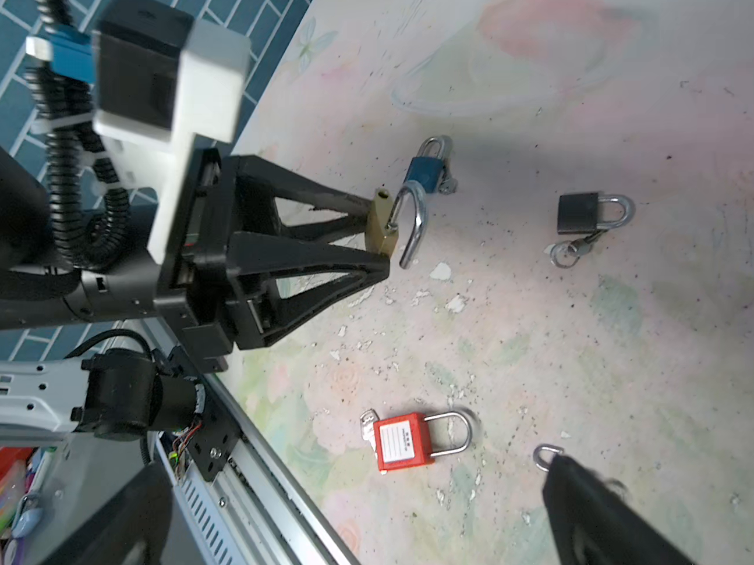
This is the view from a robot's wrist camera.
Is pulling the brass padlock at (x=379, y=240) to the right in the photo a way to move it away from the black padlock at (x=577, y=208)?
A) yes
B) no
B
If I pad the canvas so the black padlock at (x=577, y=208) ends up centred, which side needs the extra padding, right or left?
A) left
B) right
B
